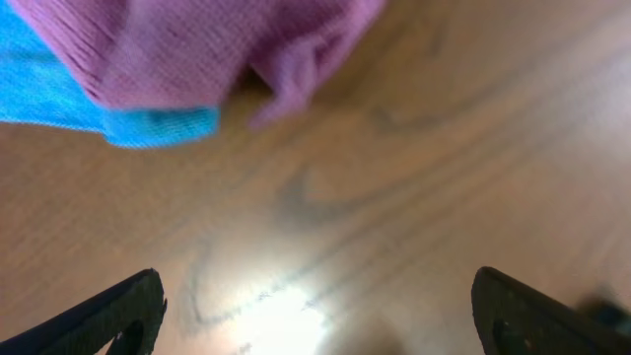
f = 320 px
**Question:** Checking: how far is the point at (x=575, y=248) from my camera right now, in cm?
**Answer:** 21.7 centimeters

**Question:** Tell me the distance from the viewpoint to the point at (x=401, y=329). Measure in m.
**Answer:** 0.213 meters

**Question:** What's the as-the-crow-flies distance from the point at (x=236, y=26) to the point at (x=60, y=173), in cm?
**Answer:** 14.4 centimeters

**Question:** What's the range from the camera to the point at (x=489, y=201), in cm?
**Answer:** 20.7 centimeters

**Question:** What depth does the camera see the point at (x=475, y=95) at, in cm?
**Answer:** 19.7 centimeters

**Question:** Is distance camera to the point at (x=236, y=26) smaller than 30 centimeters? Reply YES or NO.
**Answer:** YES

